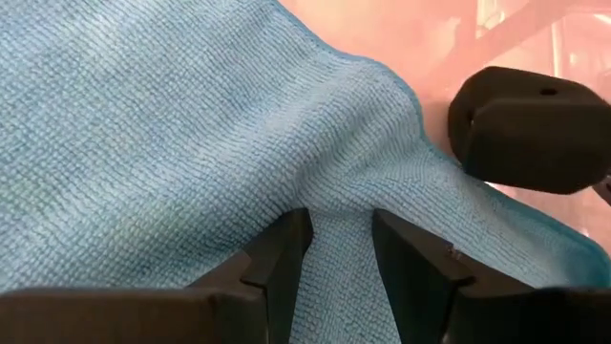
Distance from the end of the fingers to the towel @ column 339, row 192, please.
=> 0.013 m.
